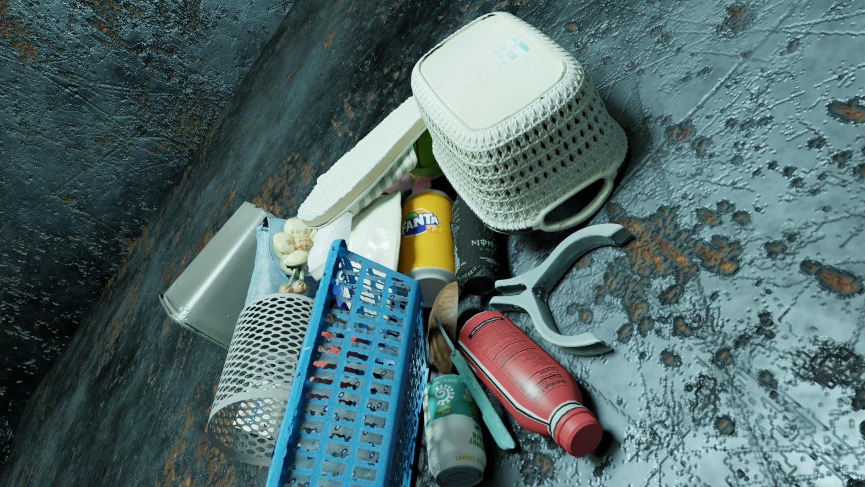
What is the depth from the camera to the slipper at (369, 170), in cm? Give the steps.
Edges: (306, 225), (424, 120)
Real span across the line of sight: about 20.4 cm
Apparent span = sqrt((424 - 306)^2 + (225 - 120)^2) = 158 px
Focal length: about 620 px
Depth = focal length * real span / apparent span = 620 * 20.4 / 158 = 80.1 cm
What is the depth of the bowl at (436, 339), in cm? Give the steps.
Edges: (452, 281), (444, 374)
Real span across the line of sight: about 10.0 cm
Apparent span = sqrt((452 - 444)^2 + (374 - 281)^2) = 93 px
Depth = focal length * real span / apparent span = 620 * 10.0 / 93 = 66.7 cm
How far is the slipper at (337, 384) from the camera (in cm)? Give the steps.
Edges: (358, 337), (308, 434)
Real span across the line of sight: about 12.6 cm
Apparent span = sqrt((358 - 308)^2 + (434 - 337)^2) = 109 px
Depth = focal length * real span / apparent span = 620 * 12.6 / 109 = 71.7 cm
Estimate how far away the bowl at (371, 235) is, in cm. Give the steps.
Edges: (395, 191), (395, 270)
Real span across the line of sight: about 10.2 cm
Apparent span = 270 - 191 = 79 px
Depth = focal length * real span / apparent span = 620 * 10.2 / 79 = 80.1 cm
